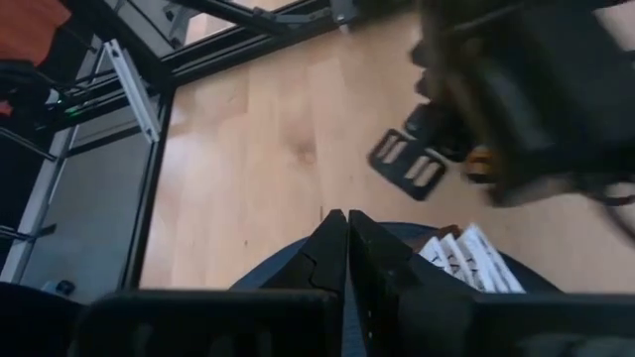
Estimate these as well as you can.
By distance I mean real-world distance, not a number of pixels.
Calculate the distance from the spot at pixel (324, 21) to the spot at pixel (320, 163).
Roughly 0.233 metres.
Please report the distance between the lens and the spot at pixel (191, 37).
Roughly 0.606 metres.
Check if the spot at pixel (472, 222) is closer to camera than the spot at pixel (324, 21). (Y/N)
Y.
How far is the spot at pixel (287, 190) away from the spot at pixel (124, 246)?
Roughly 0.230 metres.
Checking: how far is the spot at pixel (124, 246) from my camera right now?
Roughly 0.411 metres.
